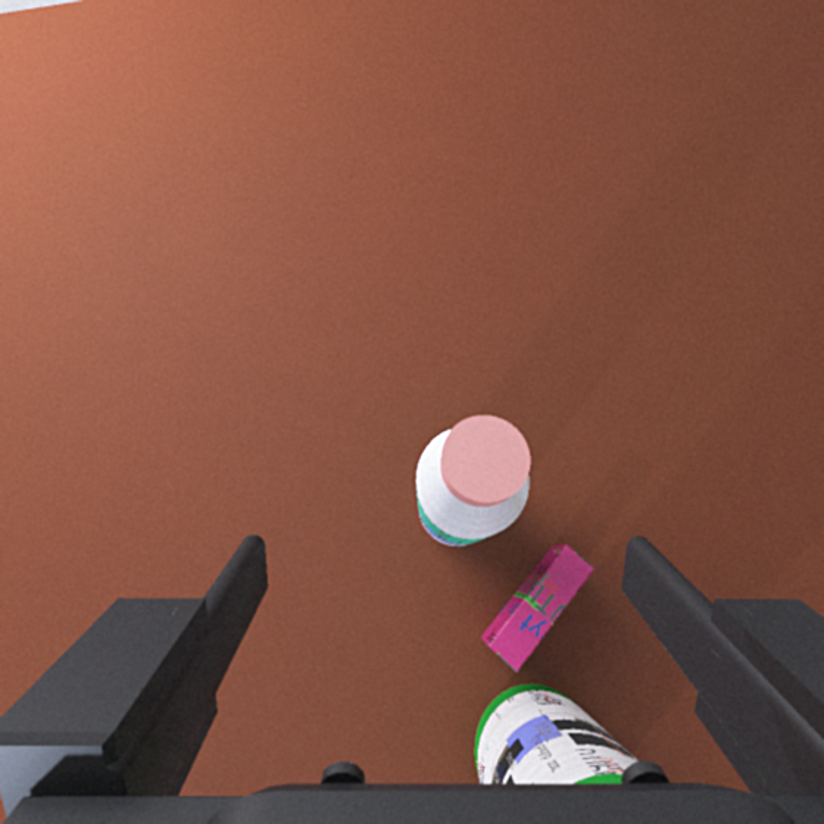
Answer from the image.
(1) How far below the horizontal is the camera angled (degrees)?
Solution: 72
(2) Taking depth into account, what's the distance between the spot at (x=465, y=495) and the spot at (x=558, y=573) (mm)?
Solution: 124
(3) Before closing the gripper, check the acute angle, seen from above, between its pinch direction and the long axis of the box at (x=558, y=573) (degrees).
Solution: 48
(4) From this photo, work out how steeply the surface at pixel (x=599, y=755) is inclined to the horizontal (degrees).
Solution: 90
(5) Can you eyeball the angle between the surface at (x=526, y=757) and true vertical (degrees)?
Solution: 0
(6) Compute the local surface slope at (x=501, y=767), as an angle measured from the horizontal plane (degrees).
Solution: 90
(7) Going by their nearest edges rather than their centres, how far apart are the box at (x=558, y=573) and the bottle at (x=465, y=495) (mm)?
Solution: 34
